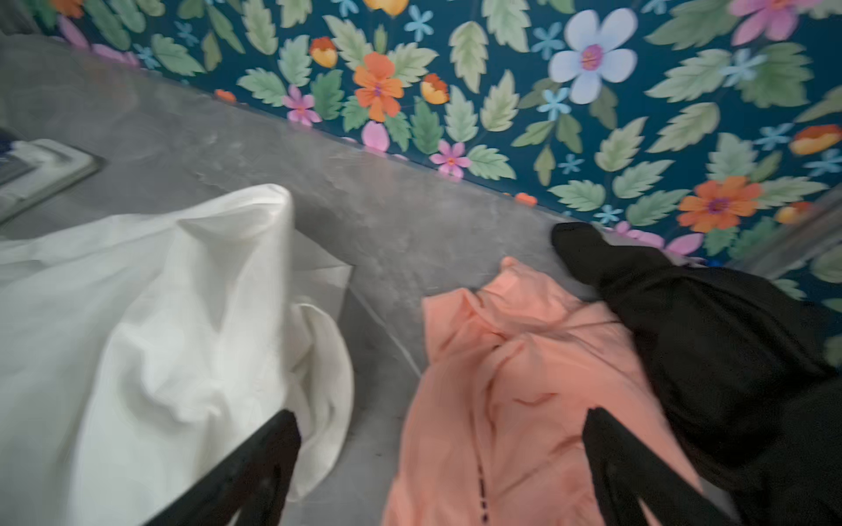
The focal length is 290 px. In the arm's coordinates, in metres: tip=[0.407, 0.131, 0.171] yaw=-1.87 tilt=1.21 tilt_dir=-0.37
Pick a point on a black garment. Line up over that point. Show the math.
Black garment: at (726, 338)
Going straight down, the gripper lands at: (399, 485)
Offset right in the picture ~ 0.227 m
Offset up in the picture ~ 0.073 m
Picture right, in the arm's axes = (cos(yaw), sin(yaw)) = (cos(-1.87), sin(-1.87)) = (-0.295, -0.956)
Picture up, in the arm's axes = (-sin(yaw), cos(yaw)) = (0.956, -0.295)
Move = offset right * picture right + offset up * picture up = 0.227 * (-0.295, -0.956) + 0.073 * (0.956, -0.295) = (0.003, -0.239) m
Goal = tip + move = (0.407, 0.131) + (0.003, -0.239) = (0.410, -0.108) m
Distance to move = sqrt(0.003**2 + (-0.239)**2) = 0.239 m
Lined up before moving (within 0.02 m)? 0.239 >= 0.02, so no
